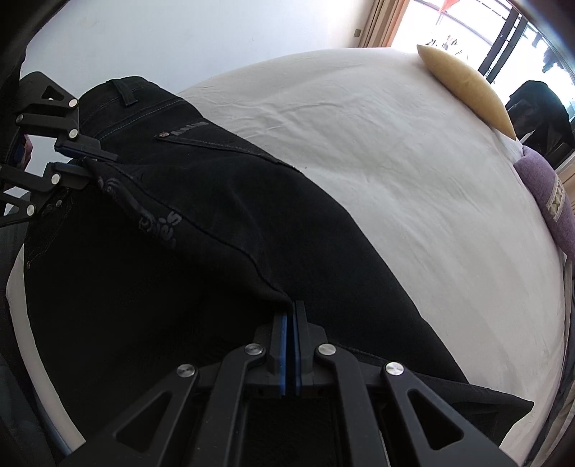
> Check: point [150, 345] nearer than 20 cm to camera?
yes
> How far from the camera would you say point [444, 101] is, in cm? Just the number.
32.4
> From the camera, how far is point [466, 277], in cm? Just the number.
19.4
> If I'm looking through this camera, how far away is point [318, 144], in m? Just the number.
0.234
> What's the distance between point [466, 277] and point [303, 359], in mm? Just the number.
238
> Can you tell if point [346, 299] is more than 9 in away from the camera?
no
